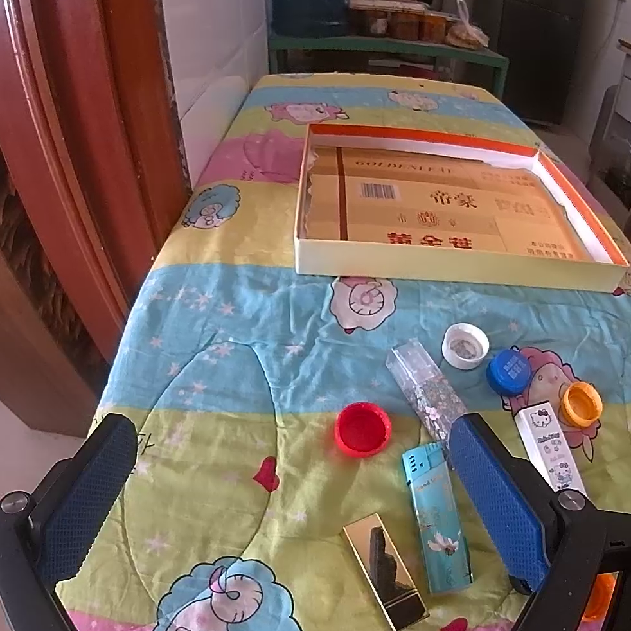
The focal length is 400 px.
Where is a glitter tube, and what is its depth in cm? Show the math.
Position in the image: (424, 392)
Edges: (410, 404), (447, 380)
Apparent span = √((447 - 410)² + (404 - 380)²) = 44 px
Actual span ≈ 2.5 cm
Depth = focal length × actual span / apparent span = 400 × 2.5 / 44 = 22.7 cm
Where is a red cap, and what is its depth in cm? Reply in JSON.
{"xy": [363, 429], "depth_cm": 20.9}
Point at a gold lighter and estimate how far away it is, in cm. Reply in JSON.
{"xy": [385, 572], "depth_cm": 15.1}
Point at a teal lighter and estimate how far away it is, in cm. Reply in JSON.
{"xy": [437, 517], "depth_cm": 16.9}
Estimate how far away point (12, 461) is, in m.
0.696
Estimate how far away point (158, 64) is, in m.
0.281
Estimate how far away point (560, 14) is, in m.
1.434
